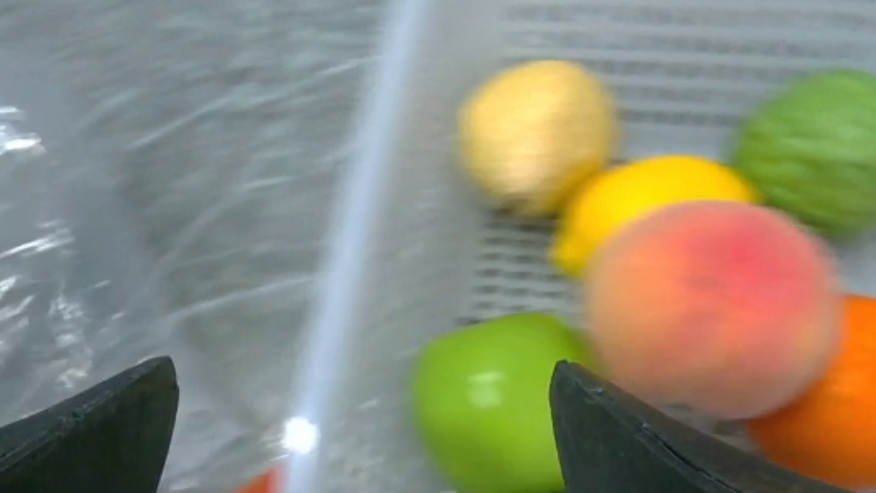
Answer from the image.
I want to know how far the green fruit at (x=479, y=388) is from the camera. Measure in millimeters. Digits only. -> 247
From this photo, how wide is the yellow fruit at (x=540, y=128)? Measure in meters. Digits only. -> 0.072
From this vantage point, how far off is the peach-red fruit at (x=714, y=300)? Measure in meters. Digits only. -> 0.206
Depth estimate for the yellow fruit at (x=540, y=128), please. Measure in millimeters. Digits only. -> 297
